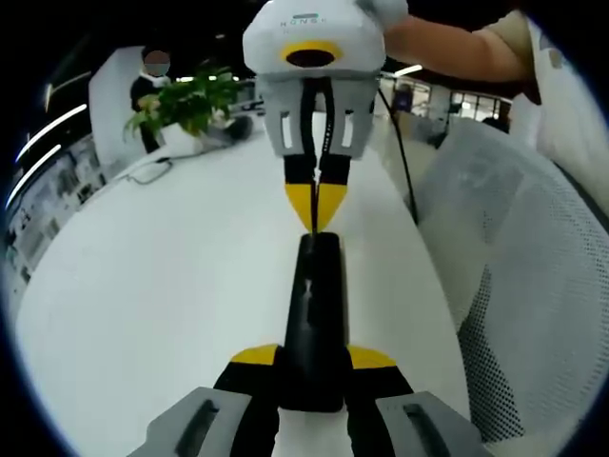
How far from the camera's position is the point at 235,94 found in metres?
0.484

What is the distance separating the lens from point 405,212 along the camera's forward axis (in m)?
0.244

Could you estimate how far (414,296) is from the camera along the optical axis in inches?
5.97

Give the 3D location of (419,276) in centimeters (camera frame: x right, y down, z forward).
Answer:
(9.7, 2.9, 16.7)

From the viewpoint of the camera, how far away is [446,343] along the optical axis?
11.7 cm

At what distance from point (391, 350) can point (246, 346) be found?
4.03 inches

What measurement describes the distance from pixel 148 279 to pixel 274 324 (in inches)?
6.13

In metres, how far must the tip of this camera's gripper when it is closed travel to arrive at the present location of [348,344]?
0.032

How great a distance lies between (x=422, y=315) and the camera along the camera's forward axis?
13.8cm

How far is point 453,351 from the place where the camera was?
11.1 cm

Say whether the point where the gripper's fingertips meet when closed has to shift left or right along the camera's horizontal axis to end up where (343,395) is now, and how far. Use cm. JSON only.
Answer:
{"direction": "right", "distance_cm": 1.8}

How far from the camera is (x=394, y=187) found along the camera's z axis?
0.300 metres

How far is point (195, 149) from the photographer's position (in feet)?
1.668

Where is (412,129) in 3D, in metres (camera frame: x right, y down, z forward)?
(2.193, -2.577, 3.554)

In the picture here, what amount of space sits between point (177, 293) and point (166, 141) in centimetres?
65.1

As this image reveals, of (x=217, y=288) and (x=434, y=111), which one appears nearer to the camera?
(x=217, y=288)

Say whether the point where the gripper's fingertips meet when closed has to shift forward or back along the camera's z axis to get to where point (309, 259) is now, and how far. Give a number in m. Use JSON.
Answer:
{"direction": "forward", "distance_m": 0.041}

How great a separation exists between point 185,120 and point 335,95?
1.851ft

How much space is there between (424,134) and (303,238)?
4.999m

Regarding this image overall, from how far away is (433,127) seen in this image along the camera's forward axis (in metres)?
3.474

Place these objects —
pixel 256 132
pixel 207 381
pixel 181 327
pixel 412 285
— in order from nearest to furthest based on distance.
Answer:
pixel 207 381
pixel 181 327
pixel 412 285
pixel 256 132

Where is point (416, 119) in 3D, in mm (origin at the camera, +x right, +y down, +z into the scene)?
(2249, -2776, 3368)

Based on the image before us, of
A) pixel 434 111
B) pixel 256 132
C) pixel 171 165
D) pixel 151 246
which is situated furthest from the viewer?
pixel 434 111

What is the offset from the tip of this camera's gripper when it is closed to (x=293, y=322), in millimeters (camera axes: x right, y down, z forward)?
(-12, 2, 6)

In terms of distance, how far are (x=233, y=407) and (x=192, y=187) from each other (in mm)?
385
